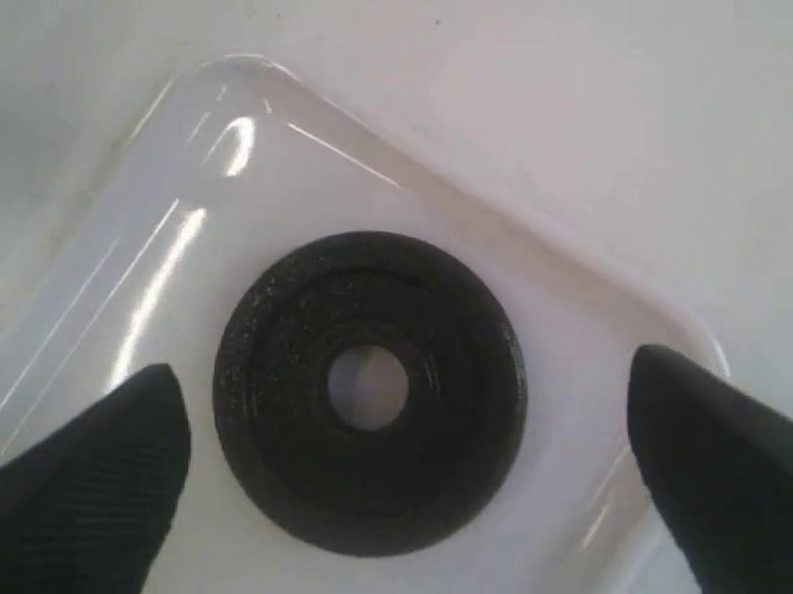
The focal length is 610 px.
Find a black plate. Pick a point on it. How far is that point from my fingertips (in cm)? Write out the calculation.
Where the fingertips would meet: at (392, 431), depth ~ 12.0 cm
Black plate: at (457, 421), depth ~ 17.5 cm
Ahead = object depth - fingertip depth = 17.5 - 12.0 = 5.5 cm
Right of the fingertips ~ 1.9 cm
Down from the fingertips ~ 1.2 cm
Distance = sqrt(ahead**2 + right**2 + down**2) = sqrt(5.5**2 + 1.9**2 + 1.2**2) = 5.9 cm
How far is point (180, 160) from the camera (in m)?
0.208
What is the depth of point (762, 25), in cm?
19.3
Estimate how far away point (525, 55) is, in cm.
20.1
